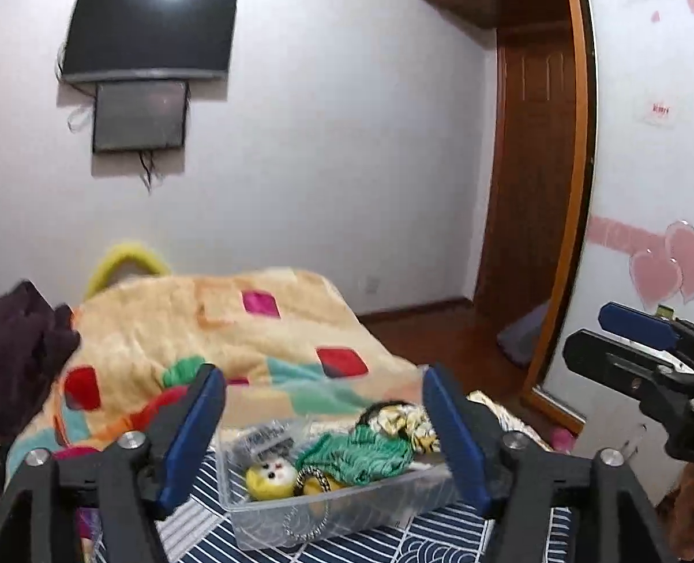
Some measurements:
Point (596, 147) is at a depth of 41.0in.
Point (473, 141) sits 84.5in from the camera.
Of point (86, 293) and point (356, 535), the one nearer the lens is point (356, 535).
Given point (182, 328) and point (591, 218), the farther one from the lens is point (591, 218).
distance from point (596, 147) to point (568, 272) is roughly 20.0in
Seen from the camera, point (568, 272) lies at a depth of 47.0in.
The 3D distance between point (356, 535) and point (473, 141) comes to 93.4in.
